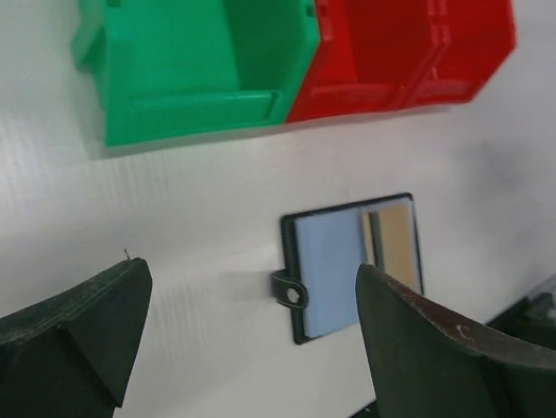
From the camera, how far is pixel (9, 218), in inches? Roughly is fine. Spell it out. Nine inches.
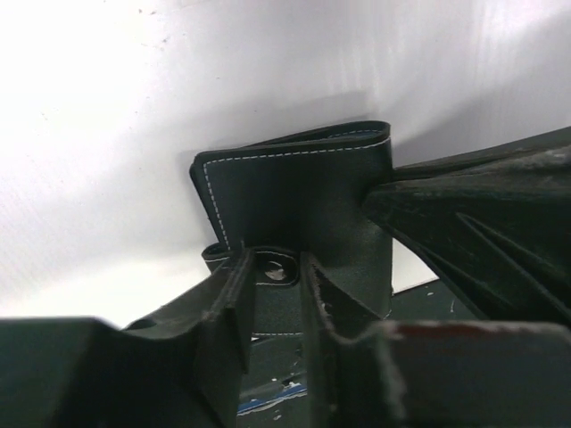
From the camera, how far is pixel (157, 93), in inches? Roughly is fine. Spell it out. Five inches.
